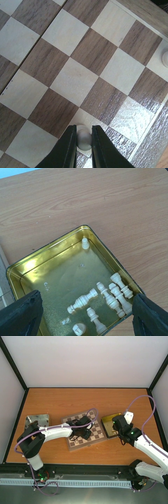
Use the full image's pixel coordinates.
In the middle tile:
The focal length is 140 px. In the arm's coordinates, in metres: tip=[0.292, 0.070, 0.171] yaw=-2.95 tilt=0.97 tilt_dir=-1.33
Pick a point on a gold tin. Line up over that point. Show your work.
Gold tin: at (46, 256)
Where the gripper would land: (96, 312)
Gap right in the image ≈ -0.095 m
Gap up in the image ≈ 0.103 m
Image right, in the arm's axes = (cos(yaw), sin(yaw)) = (cos(-2.95), sin(-2.95)) = (-0.982, -0.190)
Image up, in the arm's axes = (-sin(yaw), cos(yaw)) = (0.190, -0.982)
Move = gap right · image right + gap up · image up = -0.095 · (-0.982, -0.190) + 0.103 · (0.190, -0.982) = (0.113, -0.083) m
Target = tip + move = (0.292, 0.070) + (0.113, -0.083) = (0.405, -0.013) m
Length of the move = √(0.113² + (-0.083)²) = 0.140 m
Lined up before the move (within 0.02 m)? 0.140 ≥ 0.02, so no
